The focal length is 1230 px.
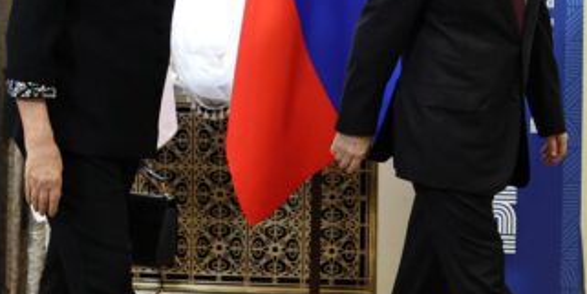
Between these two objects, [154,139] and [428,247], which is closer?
[154,139]

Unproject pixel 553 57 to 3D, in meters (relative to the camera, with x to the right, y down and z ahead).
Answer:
(0.62, -0.21, 2.92)

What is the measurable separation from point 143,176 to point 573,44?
1552 mm

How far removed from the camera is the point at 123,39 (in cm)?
231

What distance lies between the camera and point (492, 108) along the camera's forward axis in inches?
105

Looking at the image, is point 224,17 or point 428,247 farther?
point 224,17

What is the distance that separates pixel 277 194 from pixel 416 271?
2.34 feet

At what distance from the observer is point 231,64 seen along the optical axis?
157 inches

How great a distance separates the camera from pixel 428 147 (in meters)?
2.68

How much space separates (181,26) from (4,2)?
0.58 metres

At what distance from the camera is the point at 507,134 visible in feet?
8.90

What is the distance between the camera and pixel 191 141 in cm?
420

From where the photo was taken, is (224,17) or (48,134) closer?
(48,134)

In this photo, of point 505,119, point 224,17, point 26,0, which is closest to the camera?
point 26,0

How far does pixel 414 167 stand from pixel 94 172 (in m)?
0.74

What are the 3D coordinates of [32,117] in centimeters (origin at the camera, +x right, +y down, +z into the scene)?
(-47, -5, 225)

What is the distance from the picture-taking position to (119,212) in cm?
235

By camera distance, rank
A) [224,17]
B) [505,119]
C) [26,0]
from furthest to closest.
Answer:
[224,17] > [505,119] > [26,0]

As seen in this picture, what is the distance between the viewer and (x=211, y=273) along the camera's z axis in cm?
424

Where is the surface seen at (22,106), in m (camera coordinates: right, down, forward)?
(-0.48, -0.07, 2.26)

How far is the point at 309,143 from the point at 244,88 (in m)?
0.24

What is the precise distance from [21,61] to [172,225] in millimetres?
458

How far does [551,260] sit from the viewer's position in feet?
11.7
